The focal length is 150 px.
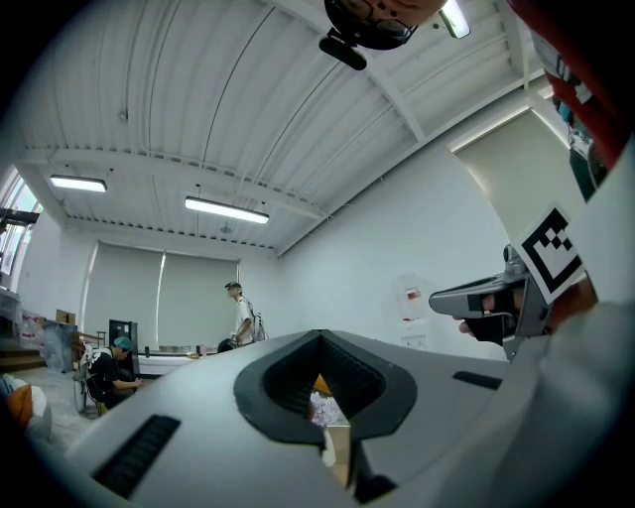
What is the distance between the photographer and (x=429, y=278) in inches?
53.65

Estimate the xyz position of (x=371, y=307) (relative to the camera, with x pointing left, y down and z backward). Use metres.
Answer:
(-0.701, 0.690, -1.843)

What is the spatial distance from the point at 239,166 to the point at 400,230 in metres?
2.227

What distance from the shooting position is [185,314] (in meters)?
2.276

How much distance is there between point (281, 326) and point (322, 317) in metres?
1.375

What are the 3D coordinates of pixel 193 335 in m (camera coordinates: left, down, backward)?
(2.471, 1.622, -2.254)

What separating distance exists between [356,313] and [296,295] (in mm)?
1571

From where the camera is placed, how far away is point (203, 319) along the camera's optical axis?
2476 millimetres

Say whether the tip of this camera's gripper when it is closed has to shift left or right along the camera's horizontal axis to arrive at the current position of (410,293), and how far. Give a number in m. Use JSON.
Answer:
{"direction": "right", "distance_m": 0.875}

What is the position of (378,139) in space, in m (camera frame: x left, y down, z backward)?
(-0.732, -1.401, -1.479)

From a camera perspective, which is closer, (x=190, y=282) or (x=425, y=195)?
(x=425, y=195)

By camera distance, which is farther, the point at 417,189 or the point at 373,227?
the point at 373,227

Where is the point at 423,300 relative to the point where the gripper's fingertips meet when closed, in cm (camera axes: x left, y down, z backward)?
(-99.2, 38.1, -111.4)

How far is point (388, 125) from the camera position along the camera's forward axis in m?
1.294

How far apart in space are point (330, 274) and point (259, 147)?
2109 mm

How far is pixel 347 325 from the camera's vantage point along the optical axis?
2.077 metres

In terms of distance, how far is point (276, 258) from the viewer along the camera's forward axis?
3759mm

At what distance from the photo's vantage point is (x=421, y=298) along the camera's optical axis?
1.227m

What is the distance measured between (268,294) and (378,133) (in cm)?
360.1

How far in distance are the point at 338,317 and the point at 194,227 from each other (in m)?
3.385

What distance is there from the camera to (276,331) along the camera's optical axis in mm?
3170

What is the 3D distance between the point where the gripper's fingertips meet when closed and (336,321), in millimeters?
2377

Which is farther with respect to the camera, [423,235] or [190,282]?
[190,282]

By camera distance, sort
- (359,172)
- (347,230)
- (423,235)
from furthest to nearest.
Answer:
1. (347,230)
2. (359,172)
3. (423,235)

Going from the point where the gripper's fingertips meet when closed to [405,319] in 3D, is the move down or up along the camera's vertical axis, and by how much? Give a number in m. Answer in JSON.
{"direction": "down", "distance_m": 0.577}

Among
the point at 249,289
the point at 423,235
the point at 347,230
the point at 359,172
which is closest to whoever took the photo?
the point at 423,235

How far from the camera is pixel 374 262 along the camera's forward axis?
192.1 cm
